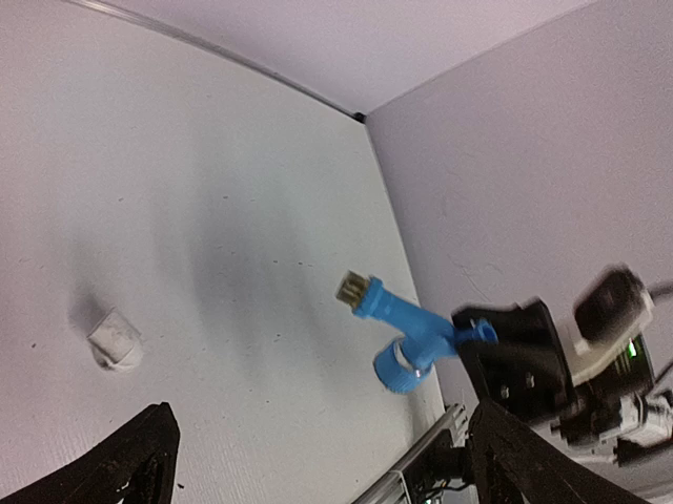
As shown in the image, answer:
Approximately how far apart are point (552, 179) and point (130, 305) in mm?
741

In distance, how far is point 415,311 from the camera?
0.215 meters

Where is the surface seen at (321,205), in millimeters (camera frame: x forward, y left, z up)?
(586, 10, 67)

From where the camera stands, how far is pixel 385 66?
71.1cm

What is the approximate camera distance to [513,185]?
672 mm

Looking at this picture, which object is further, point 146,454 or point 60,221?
point 60,221

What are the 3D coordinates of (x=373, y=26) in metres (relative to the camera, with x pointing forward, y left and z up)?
(0.585, -0.087, 0.413)

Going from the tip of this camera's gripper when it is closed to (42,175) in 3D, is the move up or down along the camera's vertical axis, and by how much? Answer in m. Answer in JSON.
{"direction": "up", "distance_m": 0.116}

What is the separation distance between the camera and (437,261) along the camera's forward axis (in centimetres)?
76.8

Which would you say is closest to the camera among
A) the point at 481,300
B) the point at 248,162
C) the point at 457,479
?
the point at 248,162

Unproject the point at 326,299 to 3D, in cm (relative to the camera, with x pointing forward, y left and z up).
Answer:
(51.8, 0.1, -7.9)

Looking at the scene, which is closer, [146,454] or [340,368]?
[146,454]

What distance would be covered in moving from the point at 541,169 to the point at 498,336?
571mm

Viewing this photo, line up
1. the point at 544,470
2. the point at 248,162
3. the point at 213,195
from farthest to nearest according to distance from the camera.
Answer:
1. the point at 248,162
2. the point at 213,195
3. the point at 544,470

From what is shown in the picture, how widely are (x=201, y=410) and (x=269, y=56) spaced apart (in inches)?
23.40

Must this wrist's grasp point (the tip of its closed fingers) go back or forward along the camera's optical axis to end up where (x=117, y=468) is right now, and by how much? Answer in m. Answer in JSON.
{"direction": "back", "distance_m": 0.031}

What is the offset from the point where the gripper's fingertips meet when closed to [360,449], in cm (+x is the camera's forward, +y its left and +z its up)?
(36.8, -4.7, -24.5)

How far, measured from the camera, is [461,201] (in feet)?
2.431

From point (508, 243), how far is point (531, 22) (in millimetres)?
509

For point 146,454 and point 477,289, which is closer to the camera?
point 146,454

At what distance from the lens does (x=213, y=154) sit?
17.21 inches

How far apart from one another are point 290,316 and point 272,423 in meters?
0.139

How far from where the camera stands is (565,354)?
201 mm

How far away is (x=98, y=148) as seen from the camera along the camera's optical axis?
30.8 centimetres

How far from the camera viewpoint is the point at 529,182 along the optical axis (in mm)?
650

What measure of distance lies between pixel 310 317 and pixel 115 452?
0.418m

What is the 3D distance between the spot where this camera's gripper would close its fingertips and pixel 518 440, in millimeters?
52
